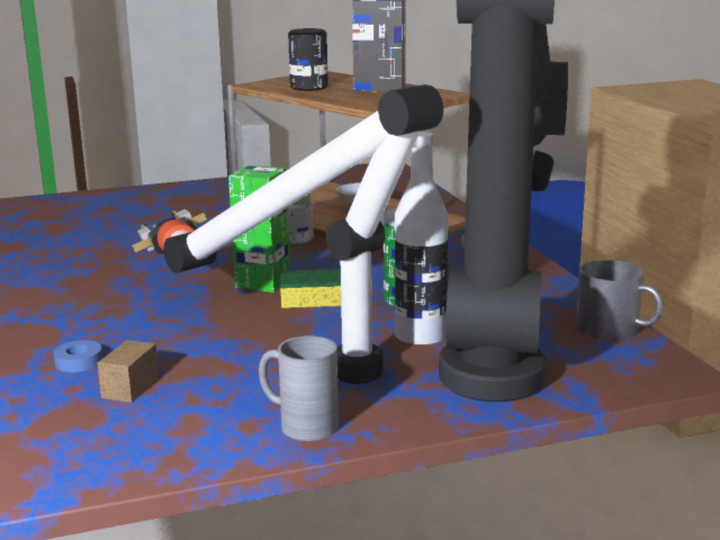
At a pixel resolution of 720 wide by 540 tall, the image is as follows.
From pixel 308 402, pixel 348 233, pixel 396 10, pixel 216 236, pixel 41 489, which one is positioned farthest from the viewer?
pixel 396 10

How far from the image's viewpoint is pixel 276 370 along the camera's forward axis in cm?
140.9

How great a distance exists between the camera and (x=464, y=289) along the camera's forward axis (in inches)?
51.27

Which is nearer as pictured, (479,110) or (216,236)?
(479,110)

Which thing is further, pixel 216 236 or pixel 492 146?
pixel 216 236

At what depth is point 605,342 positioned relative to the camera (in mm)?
1482

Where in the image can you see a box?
(378,45)

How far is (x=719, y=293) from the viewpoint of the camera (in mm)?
2576

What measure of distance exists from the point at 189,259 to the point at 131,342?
0.144m

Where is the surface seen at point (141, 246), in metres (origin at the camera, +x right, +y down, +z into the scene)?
(-0.346, -0.036, 1.619)

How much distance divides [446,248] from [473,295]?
0.171 meters

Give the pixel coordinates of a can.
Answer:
(308, 59)

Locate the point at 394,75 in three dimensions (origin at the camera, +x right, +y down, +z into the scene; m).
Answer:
(0.065, -0.366, 1.934)

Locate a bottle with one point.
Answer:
[421, 253]

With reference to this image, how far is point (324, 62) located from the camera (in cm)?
196.4

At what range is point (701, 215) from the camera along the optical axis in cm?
248.7

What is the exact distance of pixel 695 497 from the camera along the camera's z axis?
2.435 m

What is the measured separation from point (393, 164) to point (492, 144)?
0.134 metres

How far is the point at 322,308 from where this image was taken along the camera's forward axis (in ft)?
5.303

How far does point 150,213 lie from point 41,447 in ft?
3.120
